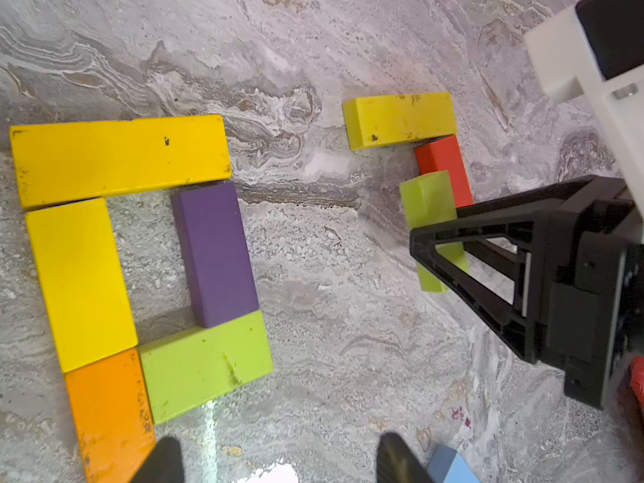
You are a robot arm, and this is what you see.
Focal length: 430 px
Question: The short yellow block at (78,285) vs the purple block at (213,254), which is nearer the lens?
Answer: the short yellow block

Question: From where this photo was taken, how far away is the long yellow block at (119,158)?
Answer: 176mm

Question: How much farther off is the surface at (469,134) than the surface at (246,256)?
Answer: 134mm

Question: From the camera, how far is the surface at (190,408)?
Answer: 191mm

